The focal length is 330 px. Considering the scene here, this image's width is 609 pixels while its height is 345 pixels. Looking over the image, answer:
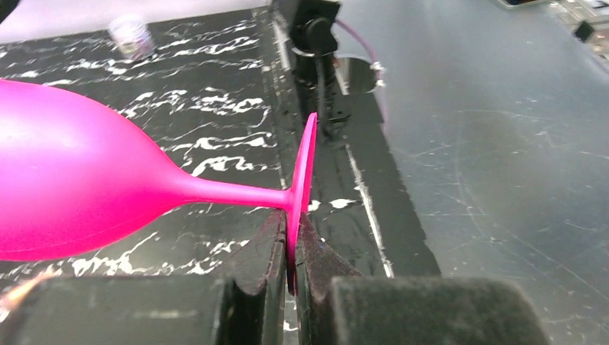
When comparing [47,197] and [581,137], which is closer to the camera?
[47,197]

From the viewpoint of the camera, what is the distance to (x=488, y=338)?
0.030 m

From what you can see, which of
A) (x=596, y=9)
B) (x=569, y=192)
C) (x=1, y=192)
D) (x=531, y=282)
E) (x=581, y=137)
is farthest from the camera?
(x=596, y=9)

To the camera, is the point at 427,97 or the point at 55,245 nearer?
the point at 55,245

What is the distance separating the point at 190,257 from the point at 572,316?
39.5cm

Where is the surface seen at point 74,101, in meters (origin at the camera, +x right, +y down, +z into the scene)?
(-0.093, -0.029, 0.131)

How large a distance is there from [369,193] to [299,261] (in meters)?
0.329

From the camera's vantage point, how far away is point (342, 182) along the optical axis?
42.3cm

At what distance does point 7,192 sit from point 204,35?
57.2cm

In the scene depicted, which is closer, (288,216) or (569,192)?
(288,216)

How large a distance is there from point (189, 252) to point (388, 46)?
46.3 centimetres

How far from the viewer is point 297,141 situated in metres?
0.462

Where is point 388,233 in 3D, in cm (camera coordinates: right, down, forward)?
(9.5, 6.9, 37.8)

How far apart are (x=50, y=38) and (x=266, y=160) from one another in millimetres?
533

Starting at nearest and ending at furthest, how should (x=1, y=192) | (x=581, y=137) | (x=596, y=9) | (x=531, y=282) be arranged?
(x=1, y=192)
(x=531, y=282)
(x=581, y=137)
(x=596, y=9)

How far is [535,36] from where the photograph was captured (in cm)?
58.7

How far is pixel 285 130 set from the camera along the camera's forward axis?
476mm

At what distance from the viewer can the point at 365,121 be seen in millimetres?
478

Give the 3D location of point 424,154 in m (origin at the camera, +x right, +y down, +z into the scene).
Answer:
(0.158, -0.023, 0.444)

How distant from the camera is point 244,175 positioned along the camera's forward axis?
0.429 m

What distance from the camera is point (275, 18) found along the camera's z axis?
0.444 meters

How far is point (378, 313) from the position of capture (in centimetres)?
3.1

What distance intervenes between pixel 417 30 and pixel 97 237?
2.039ft
